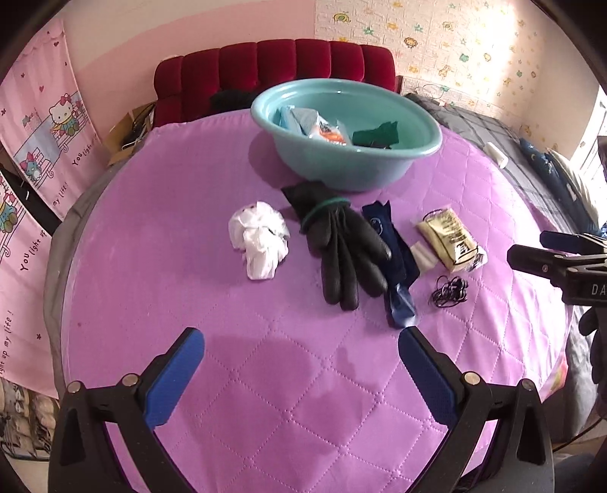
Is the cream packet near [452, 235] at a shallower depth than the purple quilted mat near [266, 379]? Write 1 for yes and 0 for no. 0
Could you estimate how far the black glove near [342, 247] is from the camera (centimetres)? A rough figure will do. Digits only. 23
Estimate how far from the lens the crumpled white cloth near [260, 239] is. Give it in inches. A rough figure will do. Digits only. 8
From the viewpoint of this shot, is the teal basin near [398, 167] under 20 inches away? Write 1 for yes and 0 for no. 1
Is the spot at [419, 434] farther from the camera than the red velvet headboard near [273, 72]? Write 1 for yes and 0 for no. 0
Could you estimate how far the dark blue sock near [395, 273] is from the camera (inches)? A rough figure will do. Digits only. 9
